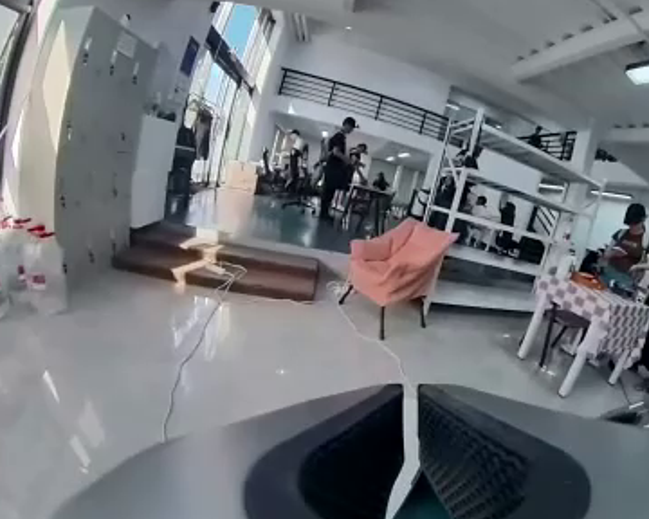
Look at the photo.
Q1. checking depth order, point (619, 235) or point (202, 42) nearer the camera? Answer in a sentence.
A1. Between point (619, 235) and point (202, 42), the one more in the foreground is point (619, 235).

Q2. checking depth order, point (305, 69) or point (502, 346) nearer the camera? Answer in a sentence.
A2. Between point (305, 69) and point (502, 346), the one more in the foreground is point (502, 346).

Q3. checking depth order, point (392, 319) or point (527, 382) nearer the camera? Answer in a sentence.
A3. Between point (392, 319) and point (527, 382), the one more in the foreground is point (527, 382).

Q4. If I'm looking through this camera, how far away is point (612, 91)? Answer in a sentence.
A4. From the lens, point (612, 91) is about 4.8 feet away.

